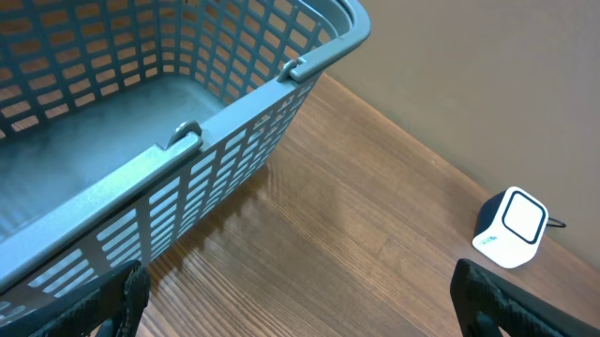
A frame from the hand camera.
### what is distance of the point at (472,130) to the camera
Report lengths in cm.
The point at (472,130) sits about 63.7cm away.

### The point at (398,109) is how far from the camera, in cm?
69.6cm, roughly.

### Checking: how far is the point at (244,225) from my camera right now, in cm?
The camera is 44.2cm from the point at (244,225).

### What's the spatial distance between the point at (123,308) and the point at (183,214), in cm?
Looks like 21.9cm.

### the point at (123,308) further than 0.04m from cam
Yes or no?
yes

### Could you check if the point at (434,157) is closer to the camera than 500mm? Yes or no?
no

